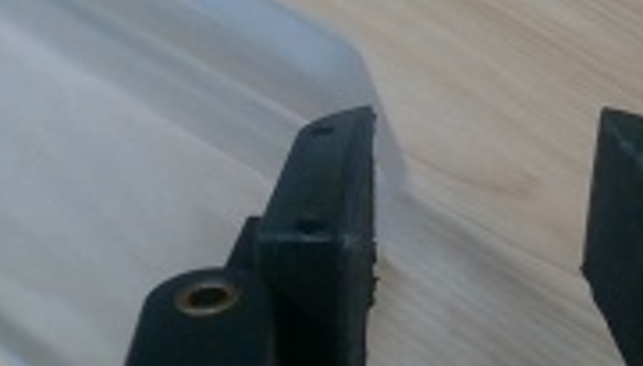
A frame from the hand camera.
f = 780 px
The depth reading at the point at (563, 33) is 0.222 m.
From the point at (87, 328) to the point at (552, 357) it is 0.101 m.
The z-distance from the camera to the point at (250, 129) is 0.201 m.
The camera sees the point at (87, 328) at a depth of 0.173 m.
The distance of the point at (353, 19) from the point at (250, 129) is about 0.049 m.
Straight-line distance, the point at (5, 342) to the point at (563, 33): 0.165 m.
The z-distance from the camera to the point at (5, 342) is 0.172 m.
